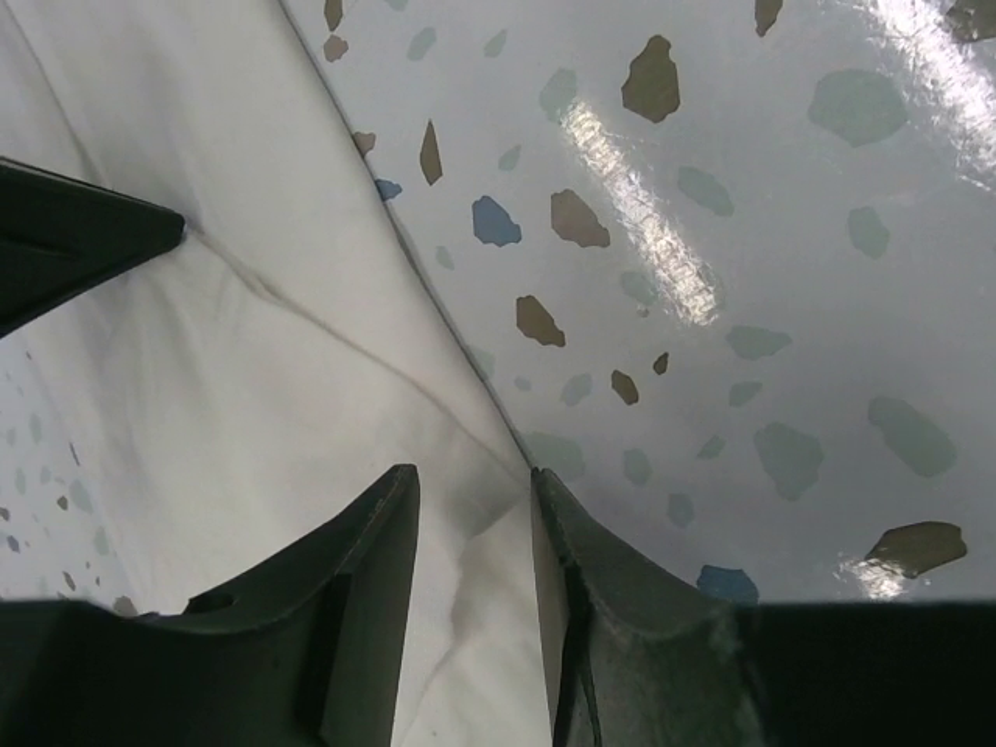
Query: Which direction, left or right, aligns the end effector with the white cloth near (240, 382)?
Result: left
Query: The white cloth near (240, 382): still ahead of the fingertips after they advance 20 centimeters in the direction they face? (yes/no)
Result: No
